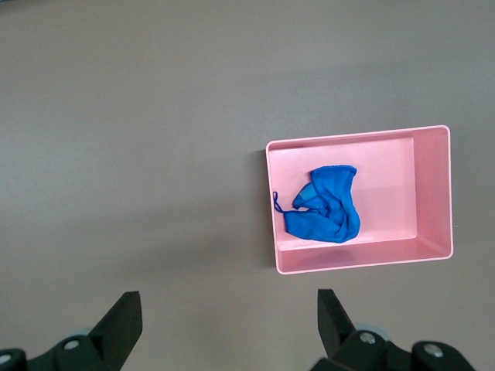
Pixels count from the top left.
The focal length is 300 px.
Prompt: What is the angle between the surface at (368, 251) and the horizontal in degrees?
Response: 85

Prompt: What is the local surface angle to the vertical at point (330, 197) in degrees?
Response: 65

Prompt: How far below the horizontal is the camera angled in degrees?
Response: 84

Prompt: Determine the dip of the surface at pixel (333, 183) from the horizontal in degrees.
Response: 12

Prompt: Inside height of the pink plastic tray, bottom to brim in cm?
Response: 8.7

